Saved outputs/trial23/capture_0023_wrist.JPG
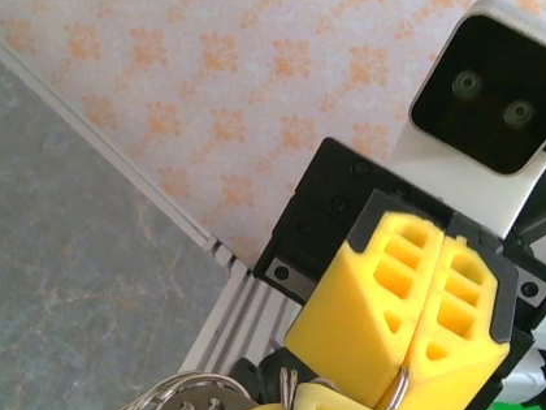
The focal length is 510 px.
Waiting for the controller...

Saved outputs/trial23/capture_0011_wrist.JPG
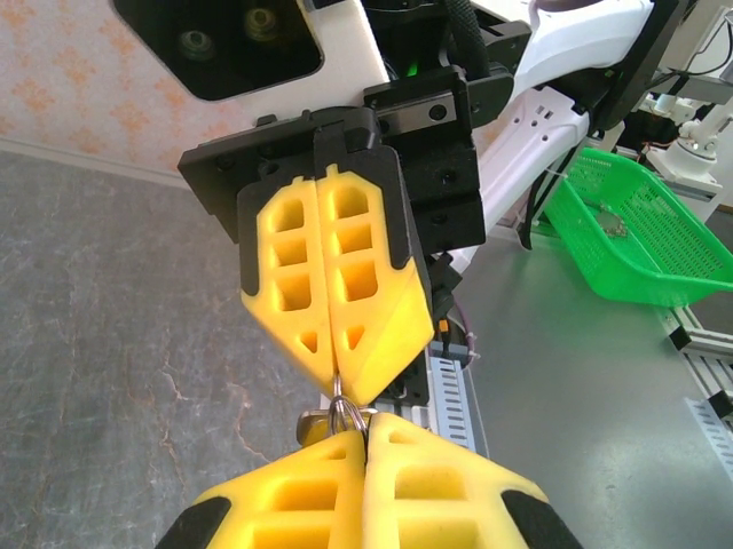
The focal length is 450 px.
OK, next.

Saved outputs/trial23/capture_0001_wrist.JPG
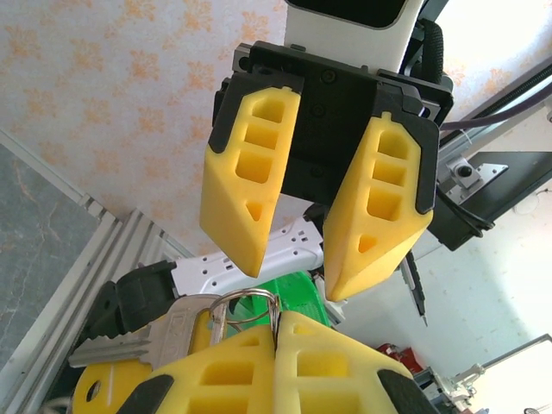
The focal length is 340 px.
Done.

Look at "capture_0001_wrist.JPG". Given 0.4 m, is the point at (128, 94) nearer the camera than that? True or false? False.
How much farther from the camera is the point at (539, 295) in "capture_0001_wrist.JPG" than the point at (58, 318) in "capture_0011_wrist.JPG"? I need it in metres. 3.346 m.
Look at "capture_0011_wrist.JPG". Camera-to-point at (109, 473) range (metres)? 0.379 m.
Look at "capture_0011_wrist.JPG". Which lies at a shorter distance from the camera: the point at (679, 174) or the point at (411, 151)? The point at (411, 151).
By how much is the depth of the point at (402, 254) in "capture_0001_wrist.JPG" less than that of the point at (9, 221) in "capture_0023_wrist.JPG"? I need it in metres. 0.361 m.
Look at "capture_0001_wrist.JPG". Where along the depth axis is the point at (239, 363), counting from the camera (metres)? 0.070 m.
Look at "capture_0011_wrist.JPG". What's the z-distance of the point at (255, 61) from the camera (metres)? 0.120 m.
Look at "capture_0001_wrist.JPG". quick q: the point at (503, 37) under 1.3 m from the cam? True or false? True.
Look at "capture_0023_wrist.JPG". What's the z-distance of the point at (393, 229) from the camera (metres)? 0.147 m.
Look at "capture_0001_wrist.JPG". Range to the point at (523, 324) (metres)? 4.021 m.
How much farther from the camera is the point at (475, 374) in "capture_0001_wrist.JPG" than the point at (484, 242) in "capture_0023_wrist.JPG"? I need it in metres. 2.399 m.
